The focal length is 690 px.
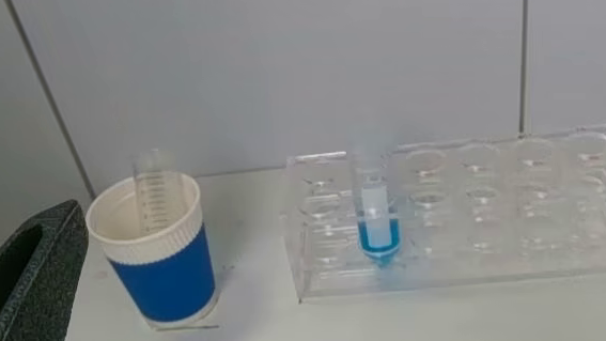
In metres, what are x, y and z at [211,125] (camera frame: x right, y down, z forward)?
(-0.085, -0.040, 0.650)

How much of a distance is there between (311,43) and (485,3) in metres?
0.143

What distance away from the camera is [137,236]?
491 mm

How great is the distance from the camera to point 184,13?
1.929 ft

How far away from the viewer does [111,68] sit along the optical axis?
0.628 m

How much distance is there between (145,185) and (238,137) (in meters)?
0.155

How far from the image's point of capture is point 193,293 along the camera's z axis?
49.6cm

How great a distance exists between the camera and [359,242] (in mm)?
515

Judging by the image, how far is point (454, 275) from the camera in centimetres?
50.3

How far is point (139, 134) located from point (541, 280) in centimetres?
38.8

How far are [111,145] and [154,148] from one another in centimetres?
4.3

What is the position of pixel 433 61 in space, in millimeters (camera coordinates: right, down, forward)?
(110, -90, 590)

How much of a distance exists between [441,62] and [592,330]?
0.255 metres

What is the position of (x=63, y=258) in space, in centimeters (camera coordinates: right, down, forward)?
(-3.9, 1.4, 11.1)

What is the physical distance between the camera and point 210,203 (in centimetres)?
64.8

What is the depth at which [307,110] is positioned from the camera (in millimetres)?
629

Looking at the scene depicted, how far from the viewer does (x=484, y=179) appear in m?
0.564

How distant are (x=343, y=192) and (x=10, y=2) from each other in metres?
0.330
